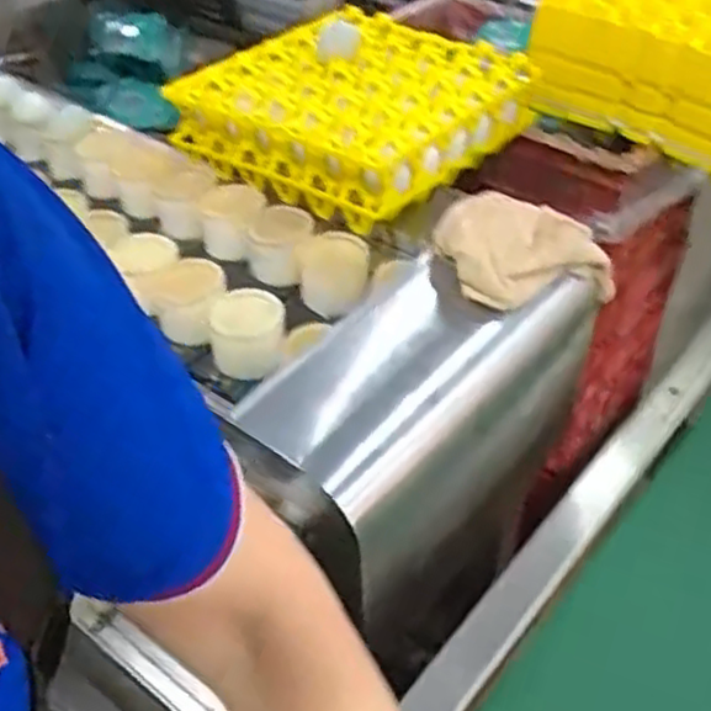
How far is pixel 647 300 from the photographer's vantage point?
1.18m

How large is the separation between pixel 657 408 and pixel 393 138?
0.37 meters

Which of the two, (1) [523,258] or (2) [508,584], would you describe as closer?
(1) [523,258]

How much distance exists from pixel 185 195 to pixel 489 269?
13.93 inches

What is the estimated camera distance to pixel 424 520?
67.5cm

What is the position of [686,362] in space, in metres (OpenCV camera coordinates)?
(0.340, 0.008, 0.860)

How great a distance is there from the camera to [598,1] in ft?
2.90

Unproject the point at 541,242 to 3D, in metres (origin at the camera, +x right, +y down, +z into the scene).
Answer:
(0.151, -0.092, 0.686)

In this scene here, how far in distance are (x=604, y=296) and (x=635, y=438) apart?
172 mm

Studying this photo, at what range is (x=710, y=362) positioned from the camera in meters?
0.86

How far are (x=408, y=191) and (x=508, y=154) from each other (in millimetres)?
206

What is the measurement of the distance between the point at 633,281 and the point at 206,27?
1.38 metres

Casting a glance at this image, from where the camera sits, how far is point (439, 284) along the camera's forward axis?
65.8 cm

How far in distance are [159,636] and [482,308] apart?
0.34 m

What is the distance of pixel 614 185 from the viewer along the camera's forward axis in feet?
3.00

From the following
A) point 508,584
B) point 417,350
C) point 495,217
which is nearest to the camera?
point 417,350

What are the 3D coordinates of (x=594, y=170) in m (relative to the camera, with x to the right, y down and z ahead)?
(0.260, -0.201, 0.917)

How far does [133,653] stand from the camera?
2.603 feet

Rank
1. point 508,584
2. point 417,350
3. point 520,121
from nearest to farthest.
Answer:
point 417,350 < point 508,584 < point 520,121

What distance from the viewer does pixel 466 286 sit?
0.65 metres

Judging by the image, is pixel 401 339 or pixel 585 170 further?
pixel 585 170

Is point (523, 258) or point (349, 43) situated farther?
point (349, 43)

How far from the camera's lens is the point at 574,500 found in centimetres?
80.5
